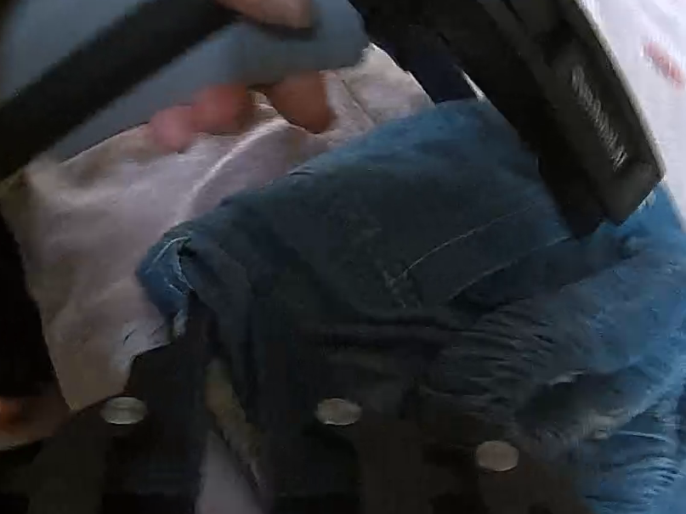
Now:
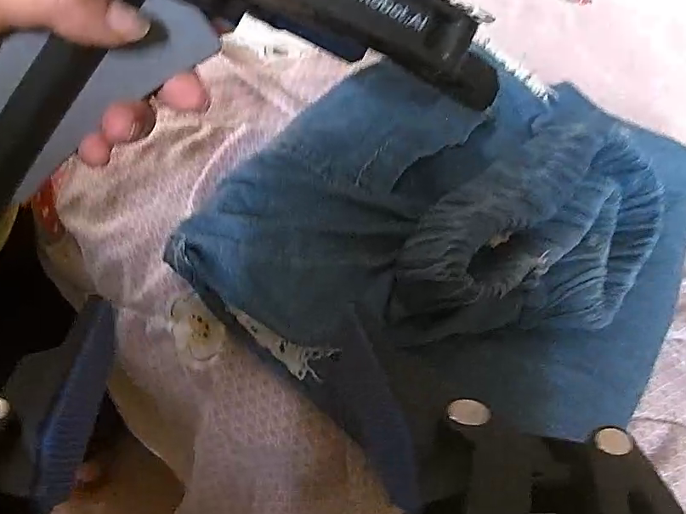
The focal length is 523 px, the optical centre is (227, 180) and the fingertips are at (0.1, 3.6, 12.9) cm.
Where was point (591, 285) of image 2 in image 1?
[651, 477]
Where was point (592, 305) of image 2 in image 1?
[643, 501]
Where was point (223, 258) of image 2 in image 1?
[235, 307]
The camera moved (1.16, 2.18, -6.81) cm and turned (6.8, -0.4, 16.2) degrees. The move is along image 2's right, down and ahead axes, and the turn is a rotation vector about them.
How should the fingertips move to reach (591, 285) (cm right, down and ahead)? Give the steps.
In image 1: (651, 477)
Lens distortion: too large to triangulate
Depth ≈ 15.5 cm
Right of the camera ≈ 13.4 cm
Down from the camera ≈ 3.9 cm
Offset = (right, down, depth) − fingertips = (13.4, 3.9, 15.5) − (0.1, 3.6, 12.9) = (13.3, 0.3, 2.6) cm
Between the fingers? no
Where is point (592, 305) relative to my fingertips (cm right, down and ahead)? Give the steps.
In image 1: (643, 501)
Lens distortion: too large to triangulate
Depth ≈ 15.7 cm
Right of the camera ≈ 13.7 cm
Down from the camera ≈ 4.7 cm
Offset = (right, down, depth) − fingertips = (13.7, 4.7, 15.7) − (0.1, 3.6, 12.9) = (13.6, 1.1, 2.8) cm
Between the fingers? no
